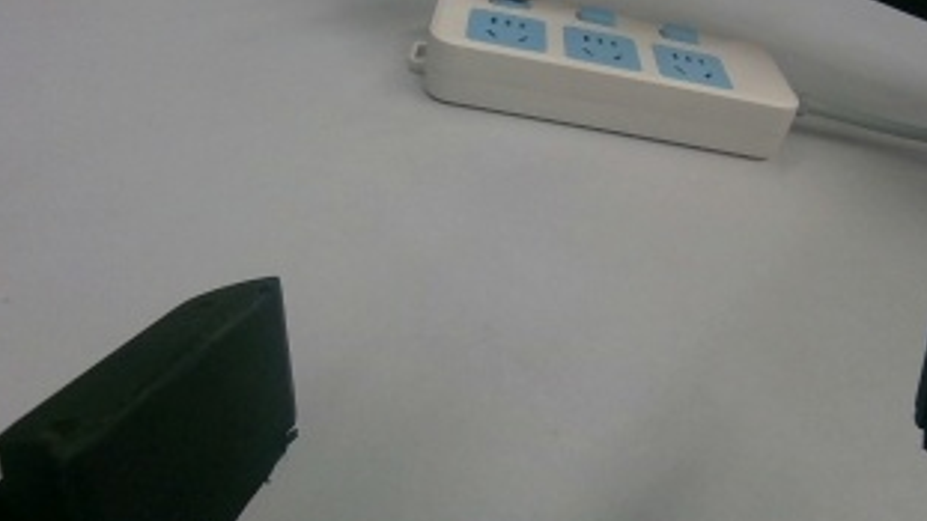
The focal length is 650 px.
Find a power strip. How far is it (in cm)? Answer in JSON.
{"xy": [543, 58], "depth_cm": 26.8}
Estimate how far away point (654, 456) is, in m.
0.175
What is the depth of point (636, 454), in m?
0.174
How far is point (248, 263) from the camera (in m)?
0.195
